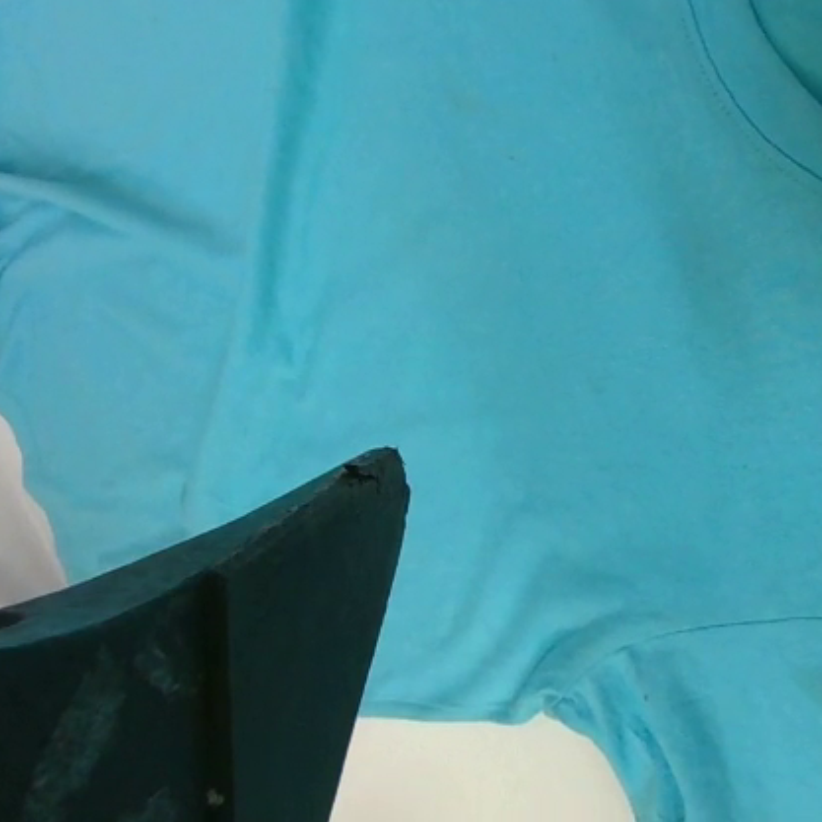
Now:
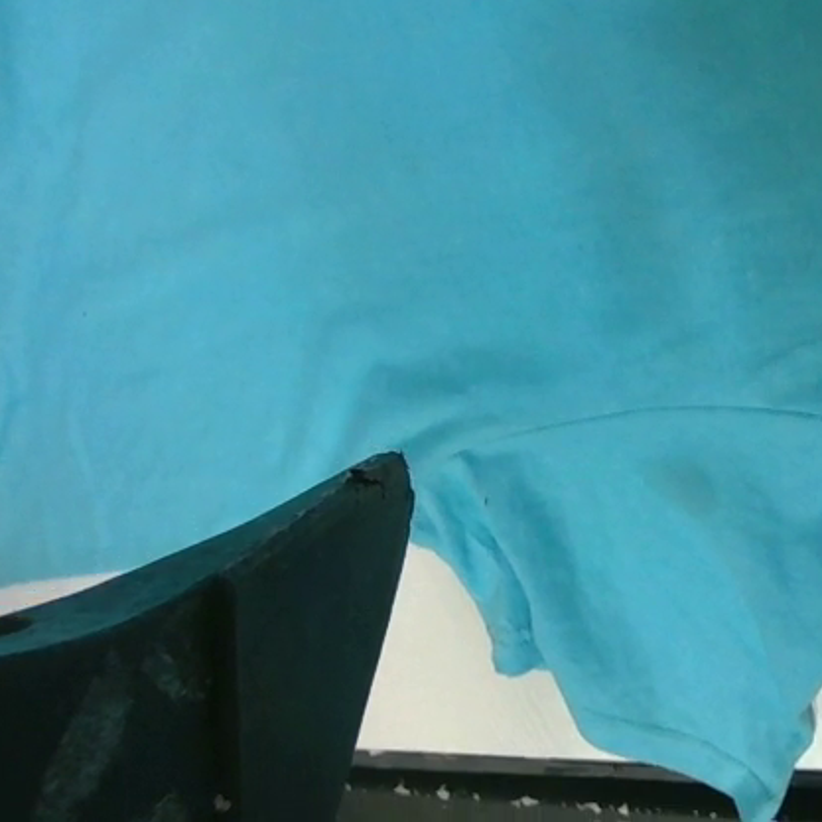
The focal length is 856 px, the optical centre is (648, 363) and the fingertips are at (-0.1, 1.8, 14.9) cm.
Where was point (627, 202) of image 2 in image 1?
[789, 429]
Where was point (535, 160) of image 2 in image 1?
[706, 389]
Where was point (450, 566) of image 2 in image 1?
[604, 754]
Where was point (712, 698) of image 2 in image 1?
out of view
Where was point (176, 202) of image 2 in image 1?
[387, 400]
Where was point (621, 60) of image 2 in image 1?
[789, 310]
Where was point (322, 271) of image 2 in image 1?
[507, 467]
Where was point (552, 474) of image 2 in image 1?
[709, 673]
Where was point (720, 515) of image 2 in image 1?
out of view
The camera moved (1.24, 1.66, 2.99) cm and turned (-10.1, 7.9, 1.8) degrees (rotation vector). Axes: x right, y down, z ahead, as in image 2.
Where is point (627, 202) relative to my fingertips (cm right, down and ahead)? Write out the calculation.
In image 1: (789, 429)
Lens distortion: small
Corrected for the turn = (789, 429) rotated by (10.1, -7.9, -1.8) degrees = (669, 275)
Parallax in y = 275 - 202 = 73 px
Pixels from centre = 275 - 363 = -88 px
Depth = (focal length * move down - pixels from centre * move ahead) / parallax = (856 * 1.66 - (-88) * 2.99) / 73 = (1420.96 - (-263.12)) / 73 = 1684.08 / 73 = 23.1 cm
Right of the camera = (x - centre x) * depth / focal length = (627 - 648) * 23.1 / 856 = -0.6 cm
Down from the camera = (y - centre y) * depth / focal length = (202 - 363) * 23.1 / 856 = -4.3 cm
Offset = (right, down, depth) - fingertips = (-0.6, -4.3, 23.1) - (-0.1, 1.8, 14.9) = (-0.5, -6.1, 8.2) cm
If I closed now, would that point be between the fingertips? no
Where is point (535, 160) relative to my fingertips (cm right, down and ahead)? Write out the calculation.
In image 1: (706, 389)
Lens distortion: small
Corrected for the turn = (706, 389) rotated by (10.1, -7.9, -1.8) degrees = (586, 237)
Parallax in y = 237 - 160 = 77 px
Pixels from centre = 237 - 363 = -126 px
Depth = (focal length * move down - pixels from centre * move ahead) / parallax = (856 * 1.66 - (-126) * 2.99) / 77 = (1420.96 - (-376.74)) / 77 = 1797.7 / 77 = 23.3 cm
Right of the camera = (x - centre x) * depth / focal length = (535 - 648) * 23.3 / 856 = -3.1 cm
Down from the camera = (y - centre y) * depth / focal length = (160 - 363) * 23.3 / 856 = -5.5 cm
Offset = (right, down, depth) - fingertips = (-3.1, -5.5, 23.3) - (-0.1, 1.8, 14.9) = (-3.0, -7.3, 8.4) cm
If I closed now, would that point be between the fingertips? no
